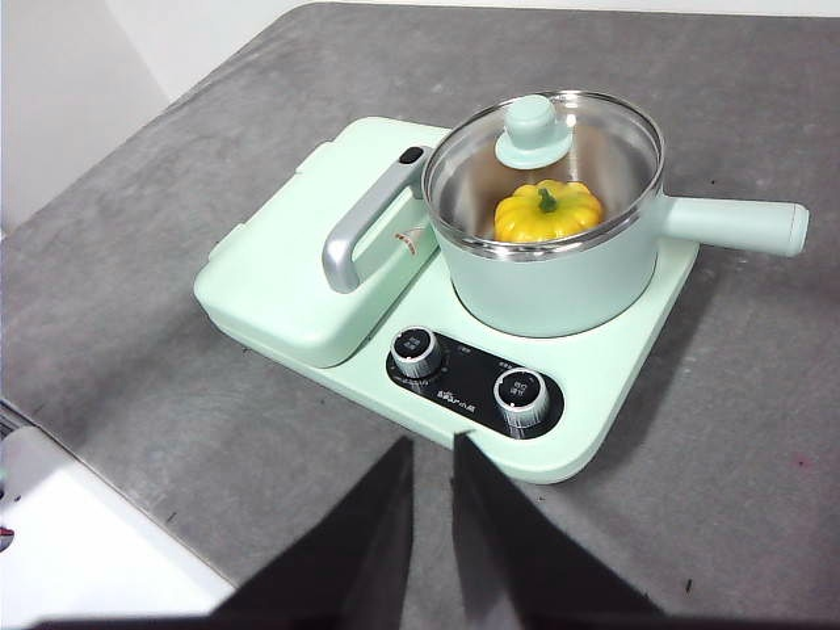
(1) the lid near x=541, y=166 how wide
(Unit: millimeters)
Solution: I'd say 101 mm.
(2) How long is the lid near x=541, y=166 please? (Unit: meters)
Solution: I'd say 0.152 m.
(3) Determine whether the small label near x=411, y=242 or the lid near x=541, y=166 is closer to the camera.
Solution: The lid is nearer.
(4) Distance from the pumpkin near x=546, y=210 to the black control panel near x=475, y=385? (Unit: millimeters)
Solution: Best guess: 132 mm.
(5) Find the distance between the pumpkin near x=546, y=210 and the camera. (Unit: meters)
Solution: Estimated at 0.415 m.
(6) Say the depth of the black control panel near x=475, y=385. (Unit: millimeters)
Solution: About 398 mm from the camera.
